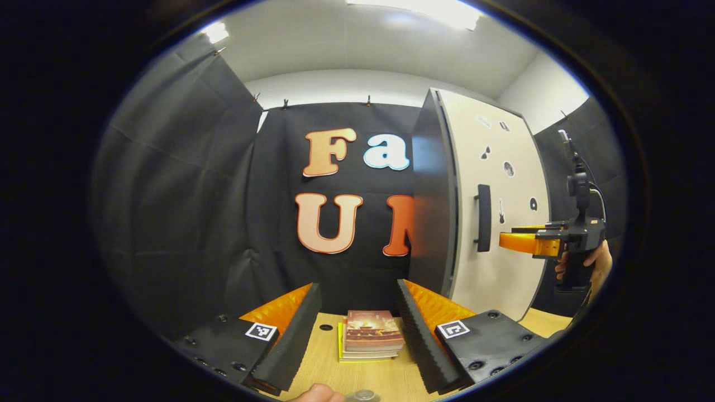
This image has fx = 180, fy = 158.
**Say whether the cabinet door at (x=497, y=224) sits closer to the lens than the surface at (x=343, y=311) does.**
yes

**Estimate the camera's range to the surface at (x=233, y=252). Round it.**
around 64cm

**What's the camera's distance to the surface at (x=253, y=307)? Round it.**
around 64cm

**Estimate, in the real 3D scene, the distance from the surface at (x=243, y=248) to the cabinet door at (x=497, y=224). Round it.**
around 97cm

**camera to the surface at (x=501, y=266) distance pls
Round it.**
around 28cm

**please estimate depth for the surface at (x=481, y=185)
Round it.**
around 32cm

**40cm: is the surface at (x=243, y=248) farther than that from the camera?**
yes

**how far away is the surface at (x=391, y=78) from the camera in this shot
Round it.**
around 169cm

